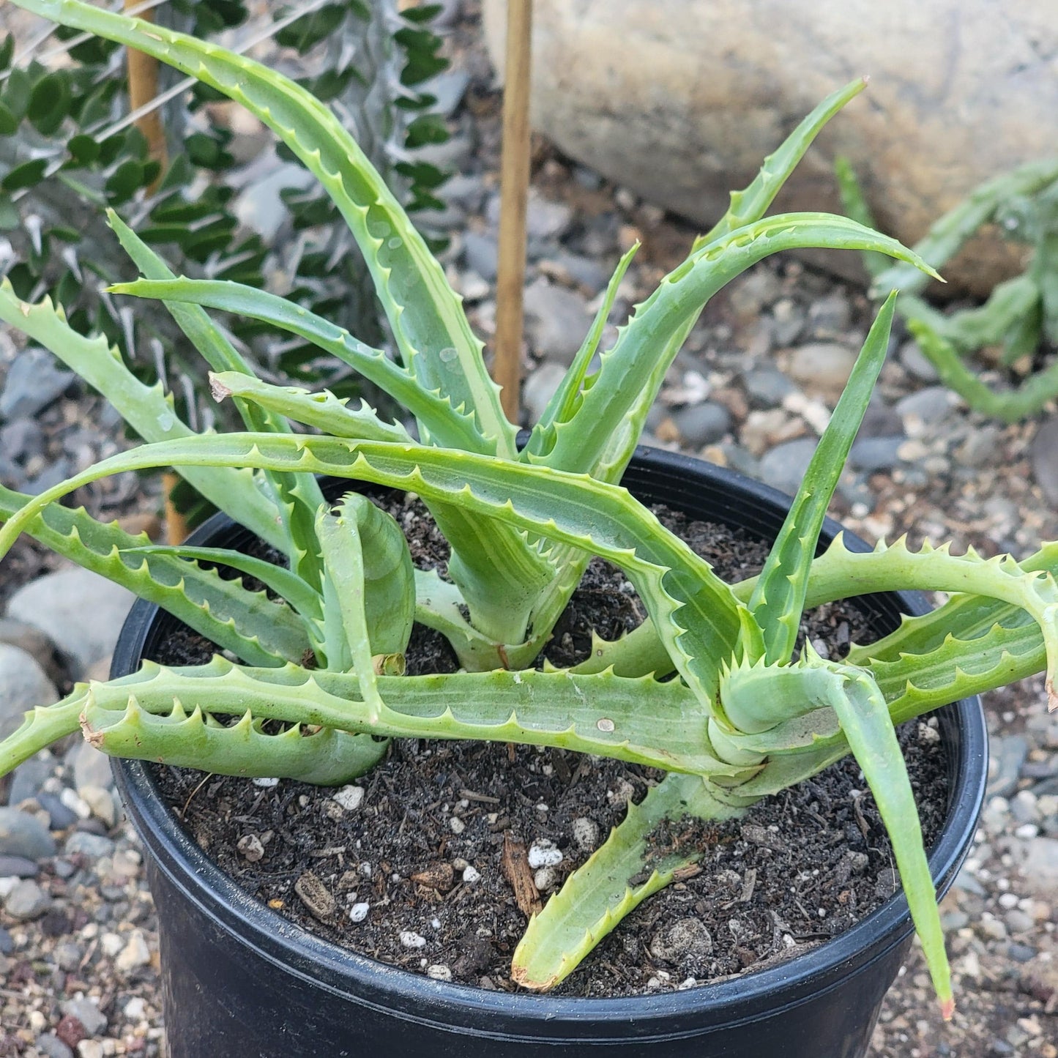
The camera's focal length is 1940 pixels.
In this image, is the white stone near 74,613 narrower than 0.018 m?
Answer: nope
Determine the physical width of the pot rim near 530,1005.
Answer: 0.178 m
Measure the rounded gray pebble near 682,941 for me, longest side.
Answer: 0.015 m
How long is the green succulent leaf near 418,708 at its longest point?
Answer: 0.178 m
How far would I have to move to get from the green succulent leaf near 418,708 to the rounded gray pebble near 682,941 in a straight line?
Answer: 0.089 m
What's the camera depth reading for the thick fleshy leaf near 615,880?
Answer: 0.478 m
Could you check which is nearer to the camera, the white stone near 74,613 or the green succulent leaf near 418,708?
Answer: the green succulent leaf
